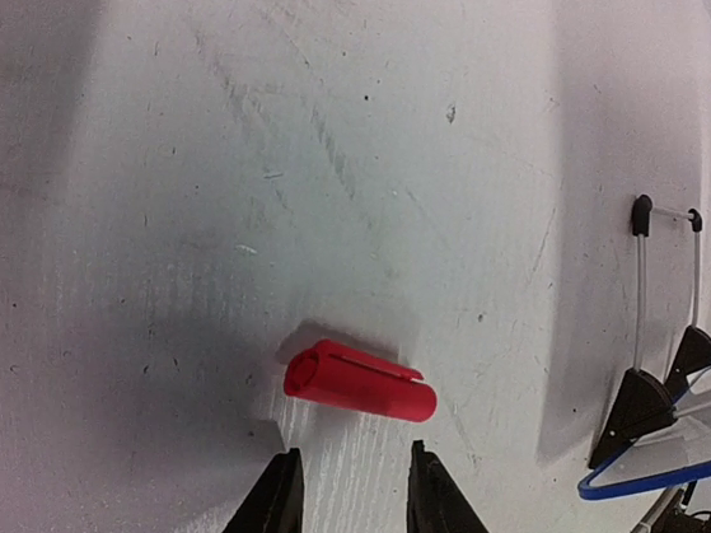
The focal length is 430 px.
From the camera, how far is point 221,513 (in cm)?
9.4

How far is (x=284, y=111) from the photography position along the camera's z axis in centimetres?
9.2

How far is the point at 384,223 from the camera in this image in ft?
0.36

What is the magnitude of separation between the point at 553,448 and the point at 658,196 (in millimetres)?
181

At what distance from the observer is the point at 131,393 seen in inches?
3.15

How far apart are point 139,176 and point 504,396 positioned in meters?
0.14

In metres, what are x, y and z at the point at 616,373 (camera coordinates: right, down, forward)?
(0.158, 0.067, 0.226)

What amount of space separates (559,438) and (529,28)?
18.9 centimetres

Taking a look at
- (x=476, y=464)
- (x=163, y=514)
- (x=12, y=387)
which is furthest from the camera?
(x=476, y=464)

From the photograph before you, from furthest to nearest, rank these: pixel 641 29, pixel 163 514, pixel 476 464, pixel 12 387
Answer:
pixel 641 29 > pixel 476 464 > pixel 163 514 > pixel 12 387

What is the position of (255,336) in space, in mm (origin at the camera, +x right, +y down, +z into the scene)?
(-22, 16, 95)

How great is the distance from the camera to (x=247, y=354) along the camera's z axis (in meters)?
0.09

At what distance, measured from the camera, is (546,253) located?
158 mm

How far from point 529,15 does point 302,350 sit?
0.485 ft

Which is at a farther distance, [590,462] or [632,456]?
[590,462]

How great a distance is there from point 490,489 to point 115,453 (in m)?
0.15

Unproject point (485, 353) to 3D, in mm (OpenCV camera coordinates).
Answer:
(45, 30, 143)

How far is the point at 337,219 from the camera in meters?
0.10

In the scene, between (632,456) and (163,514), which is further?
(632,456)

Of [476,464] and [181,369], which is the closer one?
[181,369]

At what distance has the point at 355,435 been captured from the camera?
115 mm

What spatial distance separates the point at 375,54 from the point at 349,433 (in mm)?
102

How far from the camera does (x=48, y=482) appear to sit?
0.229 ft
